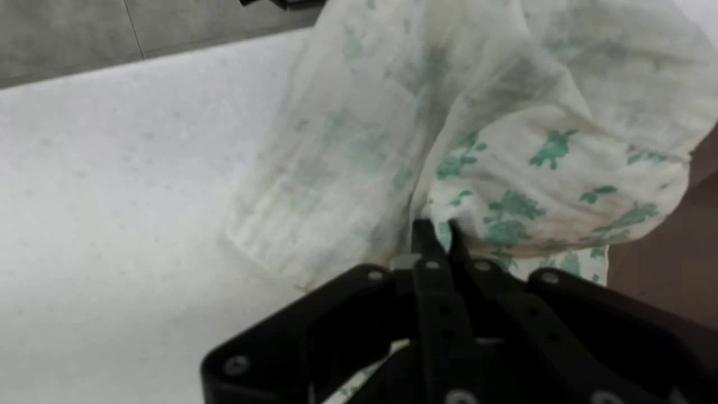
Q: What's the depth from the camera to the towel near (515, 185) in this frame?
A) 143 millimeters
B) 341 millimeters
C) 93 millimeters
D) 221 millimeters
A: A
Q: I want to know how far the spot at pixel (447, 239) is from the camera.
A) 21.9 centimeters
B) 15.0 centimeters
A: B
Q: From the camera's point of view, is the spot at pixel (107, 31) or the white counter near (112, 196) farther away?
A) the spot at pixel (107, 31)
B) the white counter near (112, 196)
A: A
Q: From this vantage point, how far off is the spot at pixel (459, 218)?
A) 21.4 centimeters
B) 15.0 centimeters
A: B
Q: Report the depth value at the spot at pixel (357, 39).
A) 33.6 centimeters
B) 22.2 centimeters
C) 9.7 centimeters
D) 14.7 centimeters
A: D
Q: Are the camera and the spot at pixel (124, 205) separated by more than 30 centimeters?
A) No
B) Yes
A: A
